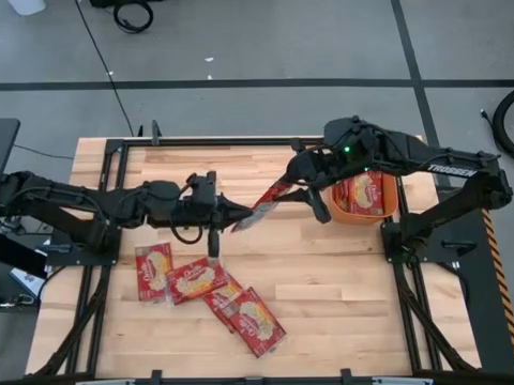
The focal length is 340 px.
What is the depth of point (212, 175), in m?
0.724
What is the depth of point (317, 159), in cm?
63.6
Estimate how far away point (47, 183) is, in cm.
65.7
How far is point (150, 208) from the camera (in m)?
0.602
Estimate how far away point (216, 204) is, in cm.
71.0
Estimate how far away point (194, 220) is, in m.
0.682
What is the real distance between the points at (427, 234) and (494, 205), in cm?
22.4
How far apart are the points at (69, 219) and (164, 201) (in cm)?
37.4
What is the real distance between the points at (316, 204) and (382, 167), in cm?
13.4
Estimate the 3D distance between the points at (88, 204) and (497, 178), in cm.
76.9
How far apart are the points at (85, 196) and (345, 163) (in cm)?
50.6
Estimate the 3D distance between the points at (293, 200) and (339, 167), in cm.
11.8
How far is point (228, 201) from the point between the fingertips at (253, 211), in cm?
5.6
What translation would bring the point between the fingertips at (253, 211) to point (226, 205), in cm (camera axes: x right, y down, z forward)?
-5.6, -1.2, -1.4
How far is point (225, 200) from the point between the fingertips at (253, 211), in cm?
6.4
